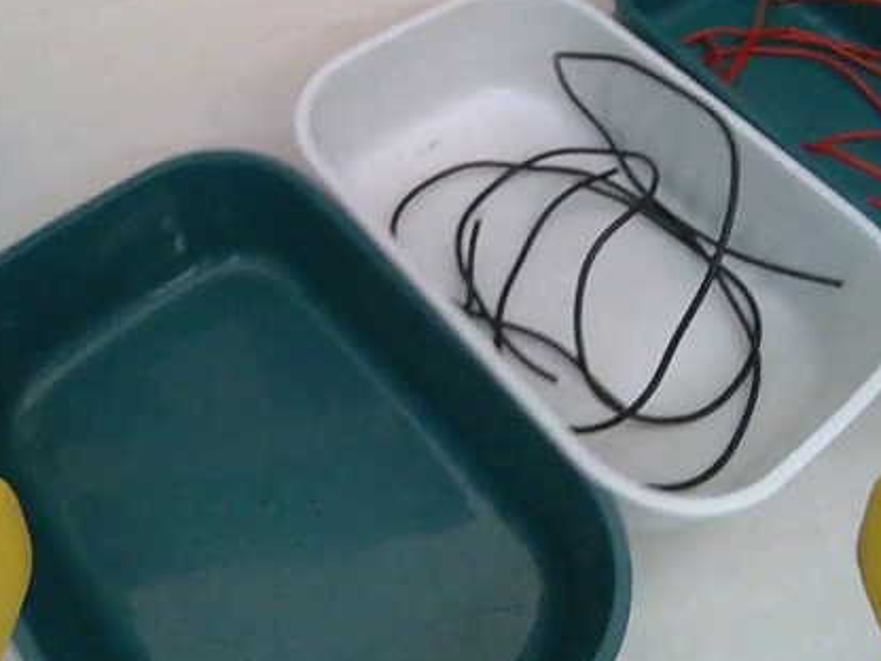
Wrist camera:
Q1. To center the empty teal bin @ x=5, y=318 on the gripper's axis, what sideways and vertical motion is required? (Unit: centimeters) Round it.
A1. Left by 16 centimeters; down by 10 centimeters

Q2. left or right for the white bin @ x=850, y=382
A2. Right

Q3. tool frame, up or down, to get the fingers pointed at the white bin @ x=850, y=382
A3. Down

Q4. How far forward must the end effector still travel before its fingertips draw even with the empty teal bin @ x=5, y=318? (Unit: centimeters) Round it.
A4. 20 centimeters

